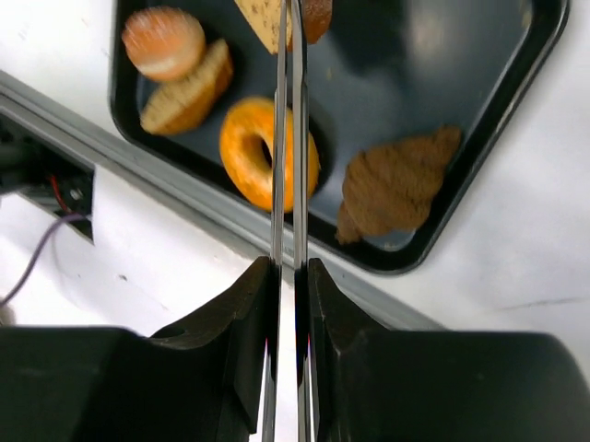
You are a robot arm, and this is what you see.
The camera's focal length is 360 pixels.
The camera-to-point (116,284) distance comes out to 509 mm.
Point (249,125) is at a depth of 297 mm.
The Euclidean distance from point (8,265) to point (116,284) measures 275 mm.
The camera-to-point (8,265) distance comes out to 624 mm.
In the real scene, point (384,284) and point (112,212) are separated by 343 mm, point to point.
